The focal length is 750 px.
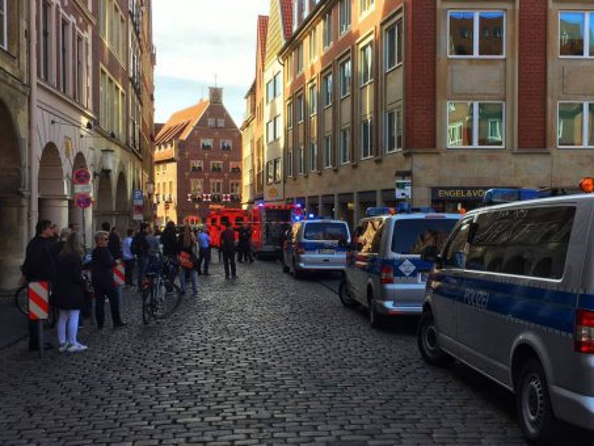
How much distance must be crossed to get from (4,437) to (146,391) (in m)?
1.73

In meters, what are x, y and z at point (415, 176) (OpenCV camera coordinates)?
(4.16, -1.64, 26.27)

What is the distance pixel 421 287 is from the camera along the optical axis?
36.5 feet

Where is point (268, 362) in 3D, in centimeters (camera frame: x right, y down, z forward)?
(-34, 165, 891)

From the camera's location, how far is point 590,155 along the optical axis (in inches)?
1018

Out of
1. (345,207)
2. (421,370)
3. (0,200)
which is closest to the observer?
(421,370)

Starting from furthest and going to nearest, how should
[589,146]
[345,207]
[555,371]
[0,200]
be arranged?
[345,207], [589,146], [0,200], [555,371]

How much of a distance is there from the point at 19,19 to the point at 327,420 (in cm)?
1449

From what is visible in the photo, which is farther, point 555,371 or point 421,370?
point 421,370

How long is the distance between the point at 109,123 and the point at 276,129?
23771 mm

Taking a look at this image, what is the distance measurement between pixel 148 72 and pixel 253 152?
43.2 feet

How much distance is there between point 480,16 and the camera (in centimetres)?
2619

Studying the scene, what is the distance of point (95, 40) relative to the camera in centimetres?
2765

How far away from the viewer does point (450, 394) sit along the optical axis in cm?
718

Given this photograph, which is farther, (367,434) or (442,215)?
(442,215)

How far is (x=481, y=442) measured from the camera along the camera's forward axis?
553cm

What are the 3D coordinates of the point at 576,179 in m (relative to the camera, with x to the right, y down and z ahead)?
(9.77, -1.54, 25.84)

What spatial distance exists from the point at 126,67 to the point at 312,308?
2611cm

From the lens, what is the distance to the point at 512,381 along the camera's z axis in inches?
234

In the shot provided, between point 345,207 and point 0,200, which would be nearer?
point 0,200

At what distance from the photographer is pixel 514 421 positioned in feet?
20.2

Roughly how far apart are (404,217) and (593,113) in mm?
17588

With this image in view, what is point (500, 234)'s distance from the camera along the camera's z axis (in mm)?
6581
